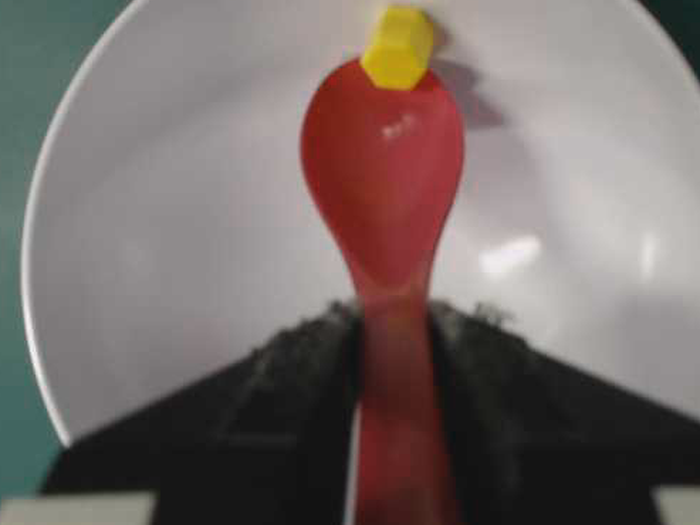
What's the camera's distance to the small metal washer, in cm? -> Small metal washer not found
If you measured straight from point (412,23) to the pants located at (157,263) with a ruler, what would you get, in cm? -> No pants in view
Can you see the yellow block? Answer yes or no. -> Yes
